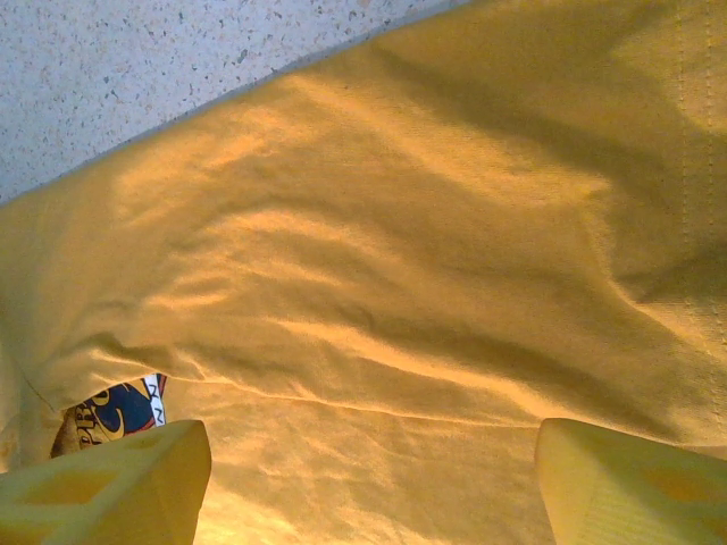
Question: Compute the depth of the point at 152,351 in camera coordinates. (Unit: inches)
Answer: 10.8 in.

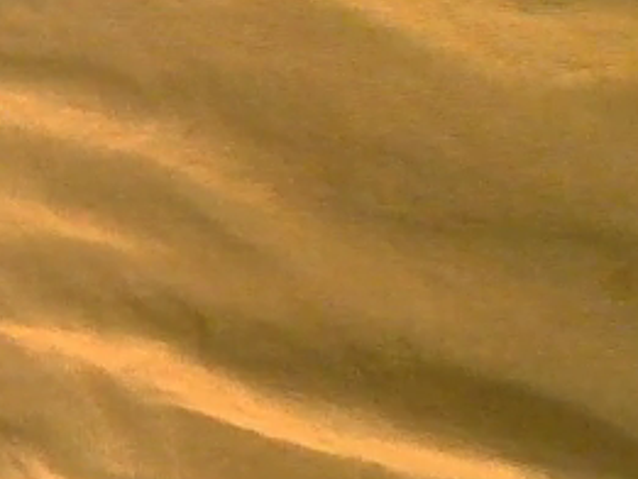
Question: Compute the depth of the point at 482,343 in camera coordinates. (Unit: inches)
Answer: 6.7 in.

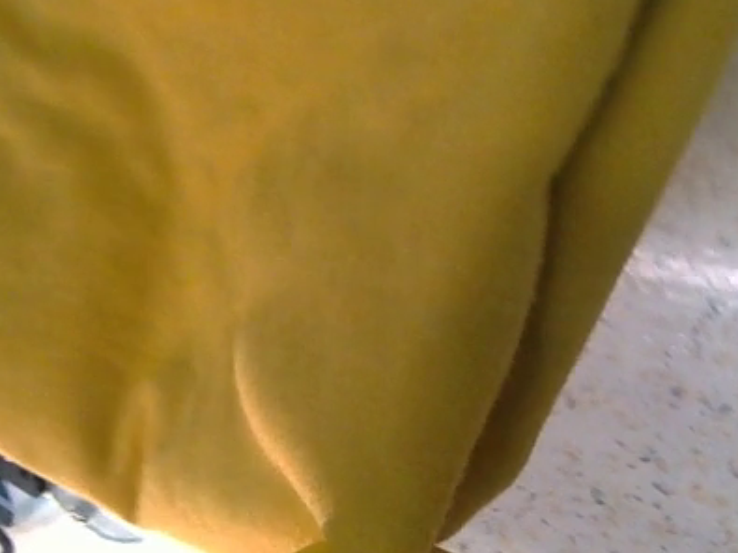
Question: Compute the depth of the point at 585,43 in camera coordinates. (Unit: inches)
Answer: 4.4 in.

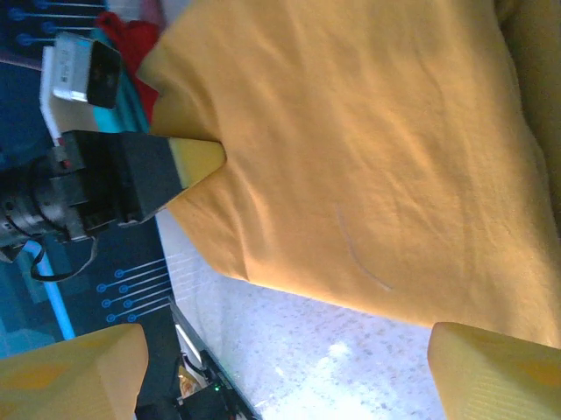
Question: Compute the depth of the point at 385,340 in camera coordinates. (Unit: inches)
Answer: 7.8 in.

